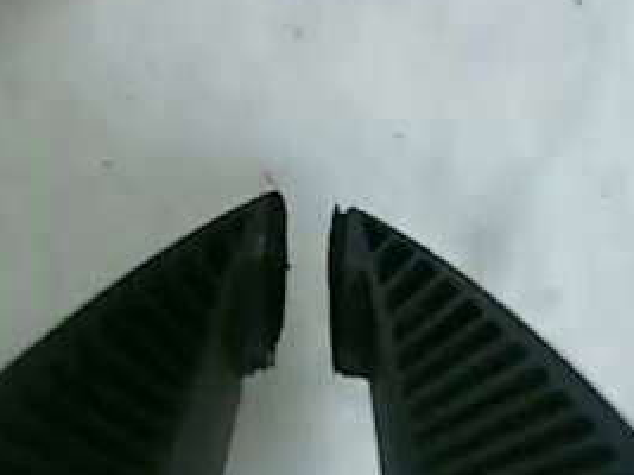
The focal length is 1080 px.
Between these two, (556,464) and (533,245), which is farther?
(533,245)

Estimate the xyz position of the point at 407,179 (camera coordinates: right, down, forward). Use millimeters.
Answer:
(12, -8, 145)

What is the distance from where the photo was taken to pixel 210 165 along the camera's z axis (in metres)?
0.145

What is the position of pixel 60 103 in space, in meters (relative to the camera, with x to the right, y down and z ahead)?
(-0.035, -0.018, 0.145)

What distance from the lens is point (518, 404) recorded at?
100 millimetres

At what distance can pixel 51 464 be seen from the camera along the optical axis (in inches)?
3.61

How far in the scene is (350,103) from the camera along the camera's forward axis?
14.5cm

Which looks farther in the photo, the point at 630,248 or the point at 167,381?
the point at 630,248

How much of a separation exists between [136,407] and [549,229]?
2.66 inches

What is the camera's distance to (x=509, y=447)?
3.76 inches

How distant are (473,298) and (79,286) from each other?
0.187 ft

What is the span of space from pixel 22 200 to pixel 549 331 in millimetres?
72

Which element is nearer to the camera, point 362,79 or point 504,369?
point 504,369

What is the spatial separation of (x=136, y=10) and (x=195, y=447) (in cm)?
6.7

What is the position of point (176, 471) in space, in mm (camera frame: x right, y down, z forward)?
(-12, 20, 95)

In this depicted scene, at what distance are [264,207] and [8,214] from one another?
1.55 inches

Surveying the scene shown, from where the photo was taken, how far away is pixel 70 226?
14.6 cm

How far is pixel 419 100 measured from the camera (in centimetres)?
14.4

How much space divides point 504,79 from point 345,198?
27 millimetres

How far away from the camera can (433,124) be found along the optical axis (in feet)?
0.474

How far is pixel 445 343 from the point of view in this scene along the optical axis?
0.362 ft
